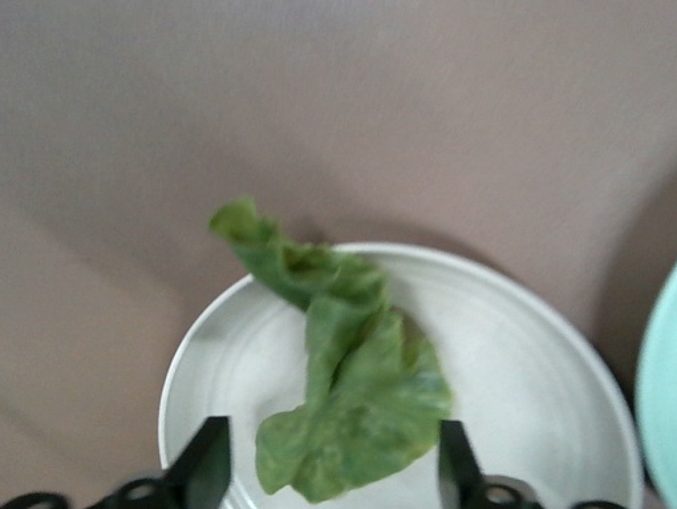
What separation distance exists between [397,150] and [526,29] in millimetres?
62

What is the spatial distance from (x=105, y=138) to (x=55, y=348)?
0.367ft

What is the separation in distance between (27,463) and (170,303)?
5.47 inches

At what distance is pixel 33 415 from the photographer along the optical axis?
27.9 cm

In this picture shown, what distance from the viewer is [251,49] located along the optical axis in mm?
207

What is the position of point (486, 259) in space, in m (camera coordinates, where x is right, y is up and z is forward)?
(0.058, -0.002, 0.200)

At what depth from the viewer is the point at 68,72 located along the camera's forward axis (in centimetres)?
23.0

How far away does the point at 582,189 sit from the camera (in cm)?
18.6

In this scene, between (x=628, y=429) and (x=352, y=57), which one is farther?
(x=352, y=57)

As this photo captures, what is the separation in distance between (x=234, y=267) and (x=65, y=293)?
9.2cm

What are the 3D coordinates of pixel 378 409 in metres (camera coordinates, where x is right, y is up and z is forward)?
(0.015, -0.057, 0.187)

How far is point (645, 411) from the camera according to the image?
169 millimetres

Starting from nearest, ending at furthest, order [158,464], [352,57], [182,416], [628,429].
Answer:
[628,429]
[352,57]
[182,416]
[158,464]

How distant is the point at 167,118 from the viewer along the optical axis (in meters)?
0.22

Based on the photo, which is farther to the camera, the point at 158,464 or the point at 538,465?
the point at 158,464

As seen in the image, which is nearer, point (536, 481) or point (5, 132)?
point (536, 481)

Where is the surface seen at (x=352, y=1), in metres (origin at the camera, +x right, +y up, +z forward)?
(0.005, 0.094, 0.193)

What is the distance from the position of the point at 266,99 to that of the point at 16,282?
160 mm

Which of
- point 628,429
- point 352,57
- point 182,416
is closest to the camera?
point 628,429

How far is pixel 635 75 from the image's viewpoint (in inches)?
6.84

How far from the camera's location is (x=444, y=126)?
0.19 m

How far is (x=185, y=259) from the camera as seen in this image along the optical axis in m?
0.24

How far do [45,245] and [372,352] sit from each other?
0.17 metres
